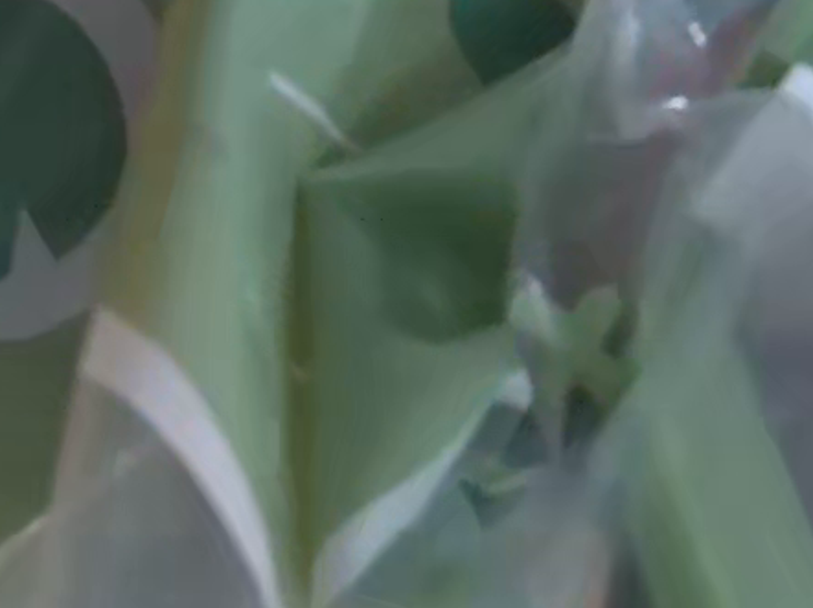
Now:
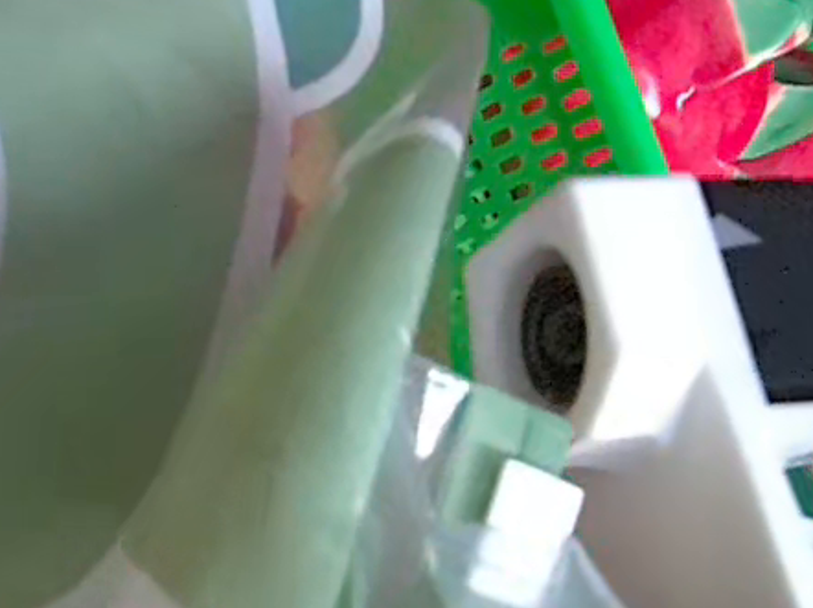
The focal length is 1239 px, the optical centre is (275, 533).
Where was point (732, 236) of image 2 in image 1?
moved
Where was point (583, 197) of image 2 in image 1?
moved
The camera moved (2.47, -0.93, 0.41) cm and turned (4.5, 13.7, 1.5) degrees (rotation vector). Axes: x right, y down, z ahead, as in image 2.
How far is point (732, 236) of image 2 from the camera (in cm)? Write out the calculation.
Same point in image 1: it moved, so can't triangulate
Depth by eye ≈ 15.2 cm
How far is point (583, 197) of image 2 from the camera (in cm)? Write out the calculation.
Same point in image 1: it moved, so can't triangulate
Depth by eye ≈ 14.8 cm
